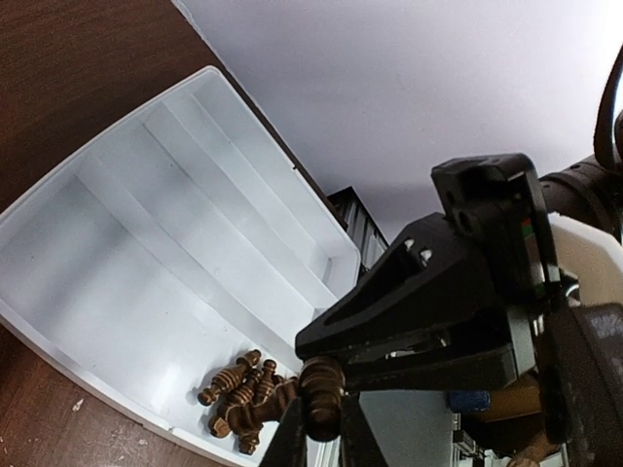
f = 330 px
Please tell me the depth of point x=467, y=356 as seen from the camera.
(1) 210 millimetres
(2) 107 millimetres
2
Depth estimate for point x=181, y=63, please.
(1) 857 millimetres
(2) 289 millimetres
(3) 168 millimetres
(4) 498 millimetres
2
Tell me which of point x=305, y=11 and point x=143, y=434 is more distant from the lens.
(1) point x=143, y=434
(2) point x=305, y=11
2
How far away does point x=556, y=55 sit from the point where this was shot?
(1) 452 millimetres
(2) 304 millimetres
2
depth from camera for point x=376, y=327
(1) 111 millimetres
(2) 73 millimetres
1
